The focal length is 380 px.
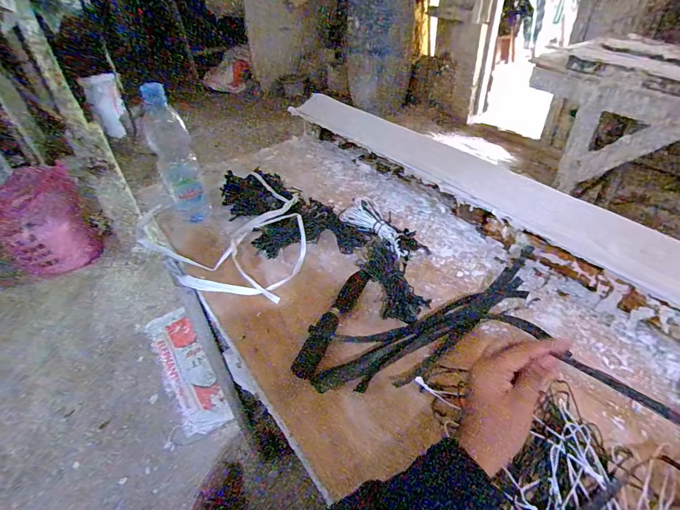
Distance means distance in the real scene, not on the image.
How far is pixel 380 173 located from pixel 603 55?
951 millimetres

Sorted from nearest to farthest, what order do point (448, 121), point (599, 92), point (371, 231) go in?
point (371, 231), point (599, 92), point (448, 121)

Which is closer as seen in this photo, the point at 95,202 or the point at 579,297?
the point at 579,297

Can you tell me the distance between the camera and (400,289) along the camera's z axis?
1.746 ft

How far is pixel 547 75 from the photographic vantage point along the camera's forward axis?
1329 millimetres

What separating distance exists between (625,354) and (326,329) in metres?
0.38

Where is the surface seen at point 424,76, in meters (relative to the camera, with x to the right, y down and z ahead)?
(0.590, -1.241, 2.657)

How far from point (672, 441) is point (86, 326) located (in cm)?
175.7

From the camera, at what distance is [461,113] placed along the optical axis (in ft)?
8.51

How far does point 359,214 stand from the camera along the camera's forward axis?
0.65m

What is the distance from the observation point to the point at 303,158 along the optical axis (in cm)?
87.1

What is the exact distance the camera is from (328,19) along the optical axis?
2.55 meters

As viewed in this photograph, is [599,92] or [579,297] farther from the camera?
[599,92]

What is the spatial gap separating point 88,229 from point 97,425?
34.50 inches

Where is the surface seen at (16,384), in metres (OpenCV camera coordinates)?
(-1.058, 0.424, 1.247)

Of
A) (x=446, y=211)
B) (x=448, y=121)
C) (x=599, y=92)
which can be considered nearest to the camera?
(x=446, y=211)

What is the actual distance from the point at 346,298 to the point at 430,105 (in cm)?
248.1

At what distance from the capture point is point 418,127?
2.69m

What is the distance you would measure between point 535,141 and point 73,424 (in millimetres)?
2664

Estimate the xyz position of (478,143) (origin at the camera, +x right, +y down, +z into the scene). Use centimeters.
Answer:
(90.1, -72.8, 248.6)

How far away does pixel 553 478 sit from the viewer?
14.10 inches

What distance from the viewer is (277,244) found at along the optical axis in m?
0.63

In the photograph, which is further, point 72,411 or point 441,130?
point 441,130
